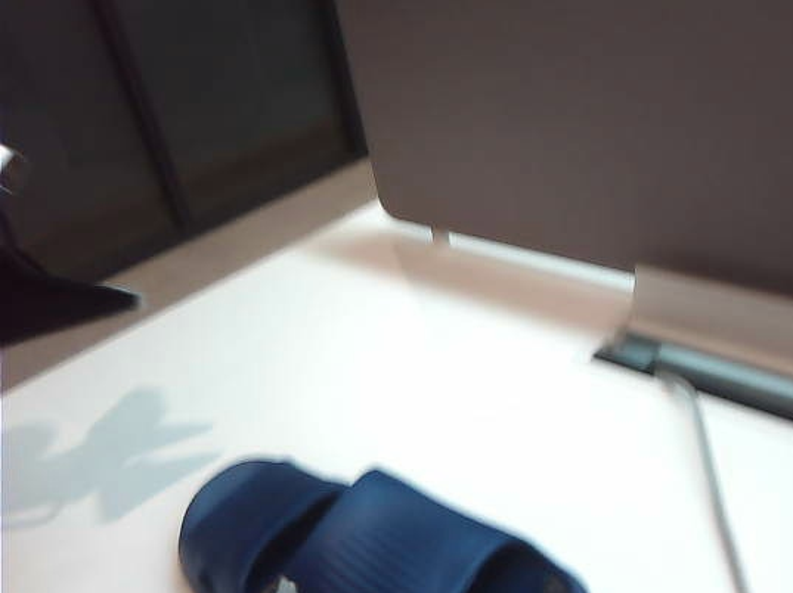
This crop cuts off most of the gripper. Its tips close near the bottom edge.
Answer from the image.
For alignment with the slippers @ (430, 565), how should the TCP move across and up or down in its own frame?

It's 2.1 cm left and 20.8 cm down in the gripper's frame.

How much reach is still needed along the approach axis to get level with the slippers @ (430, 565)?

That'd be 17.0 cm.

